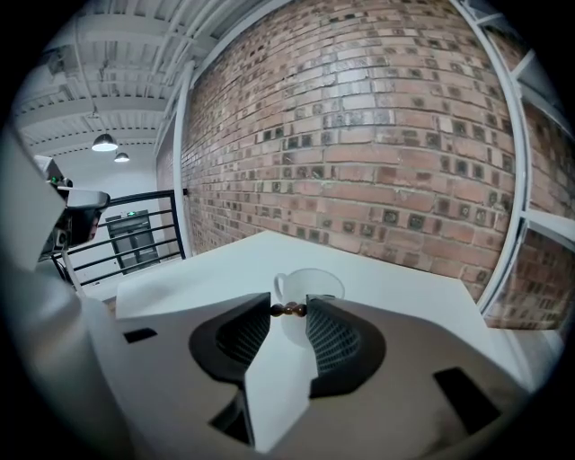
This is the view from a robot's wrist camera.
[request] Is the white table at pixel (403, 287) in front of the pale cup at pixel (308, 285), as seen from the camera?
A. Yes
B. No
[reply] B.
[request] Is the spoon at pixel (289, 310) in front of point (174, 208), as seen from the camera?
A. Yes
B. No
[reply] A.
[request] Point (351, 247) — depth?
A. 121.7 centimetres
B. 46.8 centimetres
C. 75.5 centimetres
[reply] B.
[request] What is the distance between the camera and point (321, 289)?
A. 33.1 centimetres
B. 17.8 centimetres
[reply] B.
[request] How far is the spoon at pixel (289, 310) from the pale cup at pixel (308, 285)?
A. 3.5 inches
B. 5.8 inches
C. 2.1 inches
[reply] A.
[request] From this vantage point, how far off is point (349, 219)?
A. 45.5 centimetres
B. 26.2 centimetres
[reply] A.
